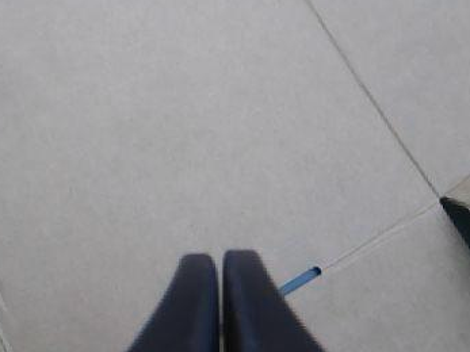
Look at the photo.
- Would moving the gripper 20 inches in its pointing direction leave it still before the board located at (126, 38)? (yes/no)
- No
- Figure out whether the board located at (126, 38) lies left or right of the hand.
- From what I can see, left.
